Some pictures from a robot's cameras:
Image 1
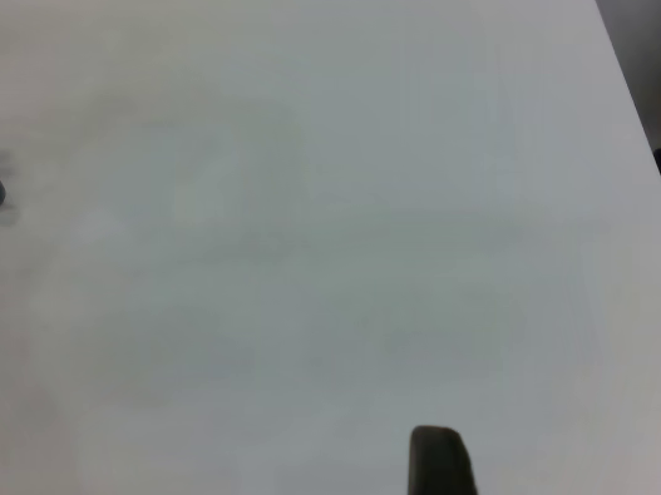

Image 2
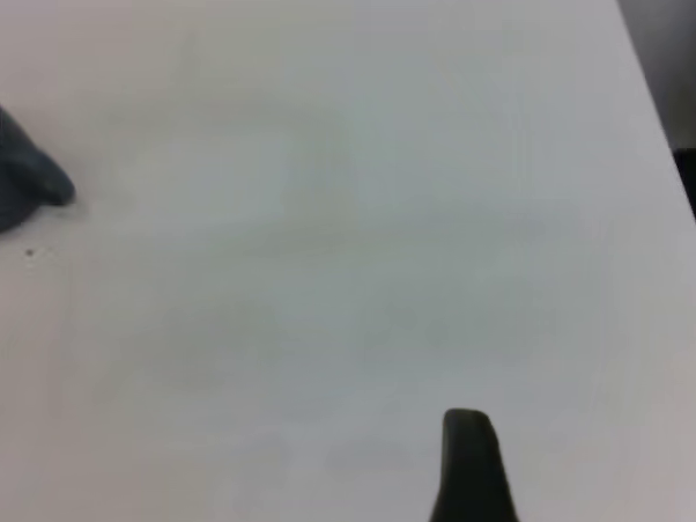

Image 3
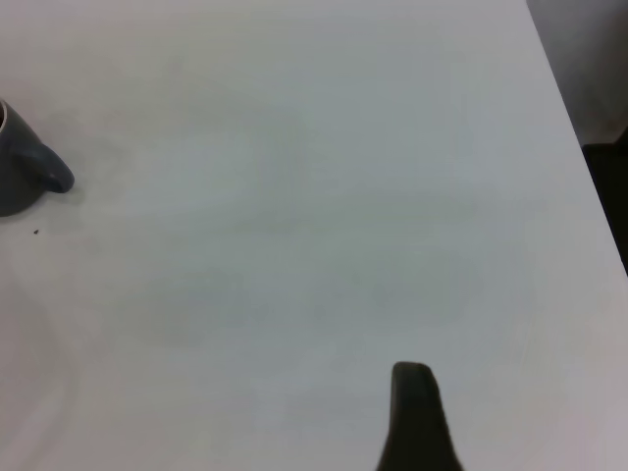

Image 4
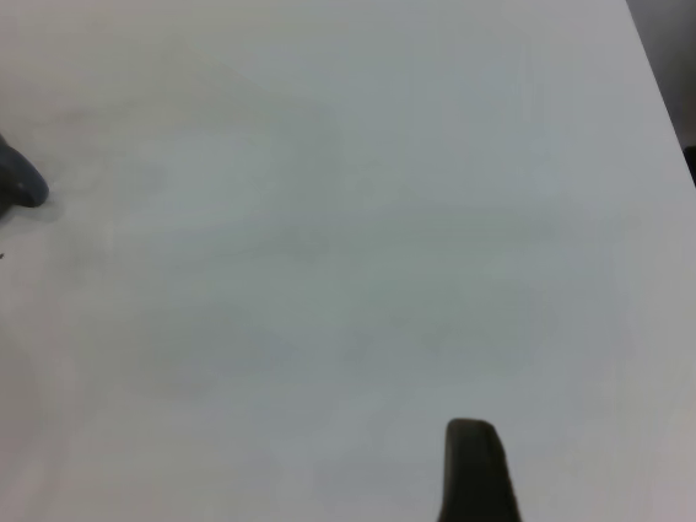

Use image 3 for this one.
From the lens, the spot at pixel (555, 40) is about 1.202m away.
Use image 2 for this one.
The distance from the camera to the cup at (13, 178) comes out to 0.540m.
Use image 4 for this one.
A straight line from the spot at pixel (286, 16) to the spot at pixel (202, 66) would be 0.095m long.
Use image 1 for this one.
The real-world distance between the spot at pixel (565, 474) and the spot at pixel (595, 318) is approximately 0.116m.
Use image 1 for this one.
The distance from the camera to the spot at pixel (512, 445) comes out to 0.489m.
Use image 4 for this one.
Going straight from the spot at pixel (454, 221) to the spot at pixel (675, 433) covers 0.211m.
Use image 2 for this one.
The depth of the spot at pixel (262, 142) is 0.613m.
